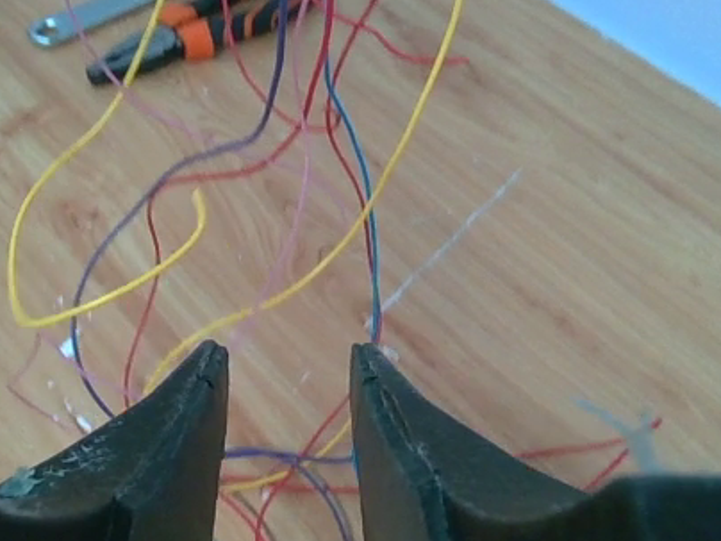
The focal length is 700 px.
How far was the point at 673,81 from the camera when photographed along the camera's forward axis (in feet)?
1.81

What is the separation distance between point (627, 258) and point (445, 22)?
0.796 ft

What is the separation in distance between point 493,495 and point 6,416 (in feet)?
0.95

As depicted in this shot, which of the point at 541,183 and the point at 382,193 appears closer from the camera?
the point at 382,193

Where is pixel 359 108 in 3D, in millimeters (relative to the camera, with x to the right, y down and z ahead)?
(-1, -110, 471)

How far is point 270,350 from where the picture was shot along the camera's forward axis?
346 millimetres

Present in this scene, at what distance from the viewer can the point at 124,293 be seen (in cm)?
35.0

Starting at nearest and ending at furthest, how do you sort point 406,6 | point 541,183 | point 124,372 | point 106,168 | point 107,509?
point 107,509 < point 124,372 < point 106,168 < point 541,183 < point 406,6

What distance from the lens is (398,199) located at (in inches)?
16.74

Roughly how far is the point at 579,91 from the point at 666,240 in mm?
140

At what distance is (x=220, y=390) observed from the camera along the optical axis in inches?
5.14

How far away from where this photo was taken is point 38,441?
0.970 ft

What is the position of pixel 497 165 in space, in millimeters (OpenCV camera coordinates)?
(87, -68, 460)

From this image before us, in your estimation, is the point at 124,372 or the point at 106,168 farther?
the point at 106,168

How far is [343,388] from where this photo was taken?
341 millimetres

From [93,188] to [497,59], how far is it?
1.029ft

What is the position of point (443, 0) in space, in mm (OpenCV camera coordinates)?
(66, -219, 570)

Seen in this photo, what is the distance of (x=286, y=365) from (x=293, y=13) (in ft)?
0.96

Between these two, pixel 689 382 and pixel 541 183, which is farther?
pixel 541 183

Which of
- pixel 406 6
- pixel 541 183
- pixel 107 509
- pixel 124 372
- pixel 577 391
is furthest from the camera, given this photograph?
pixel 406 6

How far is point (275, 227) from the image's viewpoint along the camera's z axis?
0.39 m

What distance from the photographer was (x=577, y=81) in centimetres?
53.0

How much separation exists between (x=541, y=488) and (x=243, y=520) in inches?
9.51
